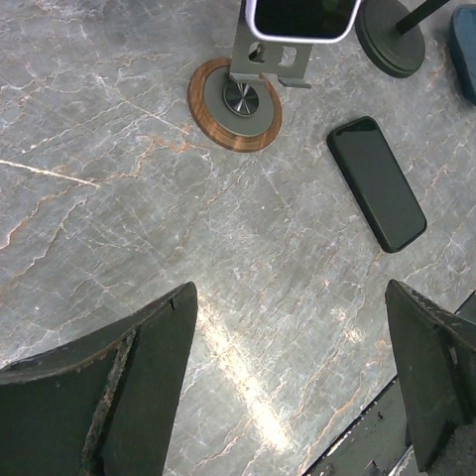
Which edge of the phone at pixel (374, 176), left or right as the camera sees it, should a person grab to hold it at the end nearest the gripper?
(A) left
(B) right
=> (A)
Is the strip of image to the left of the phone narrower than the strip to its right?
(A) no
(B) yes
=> (A)
